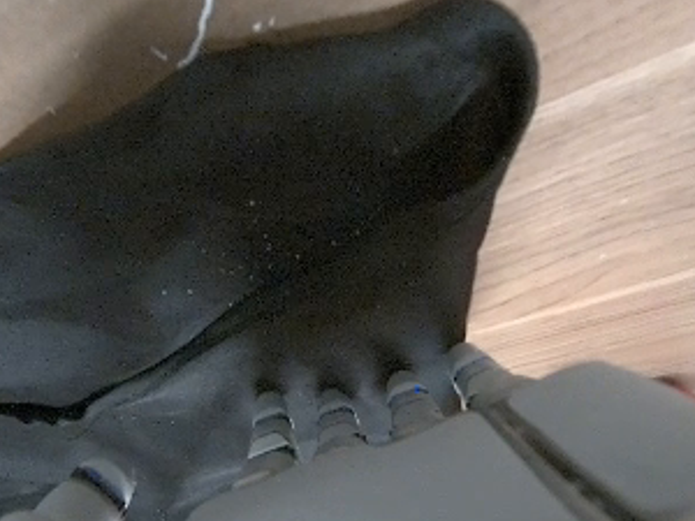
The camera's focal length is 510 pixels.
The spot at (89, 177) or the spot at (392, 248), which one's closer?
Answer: spot at (89, 177)
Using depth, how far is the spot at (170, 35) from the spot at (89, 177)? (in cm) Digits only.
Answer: 3.3
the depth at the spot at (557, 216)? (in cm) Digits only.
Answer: 17.6
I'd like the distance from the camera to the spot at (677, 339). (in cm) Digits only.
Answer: 27.0
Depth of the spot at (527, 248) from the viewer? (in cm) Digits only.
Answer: 18.8
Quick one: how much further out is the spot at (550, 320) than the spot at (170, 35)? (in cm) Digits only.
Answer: 12.9
